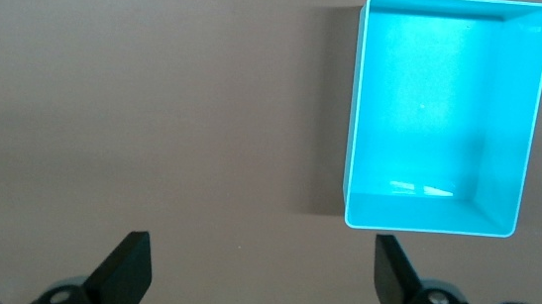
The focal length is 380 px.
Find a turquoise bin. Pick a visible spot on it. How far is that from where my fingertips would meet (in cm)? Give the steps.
Where the fingertips would meet: pixel (266, 243), depth ~ 16.4 cm
Turquoise bin: pixel (451, 66), depth ~ 60.2 cm
Forward = object depth - fingertip depth = 60.2 - 16.4 = 43.8 cm
Right of the fingertips ~ 26.2 cm
Down from the fingertips ~ -11.8 cm
Total distance = sqrt(forward**2 + right**2 + down**2) = sqrt(43.8**2 + 26.2**2 + (-11.8)**2) = 52.4 cm
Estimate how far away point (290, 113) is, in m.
0.614
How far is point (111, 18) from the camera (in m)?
0.588
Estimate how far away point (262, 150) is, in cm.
62.4
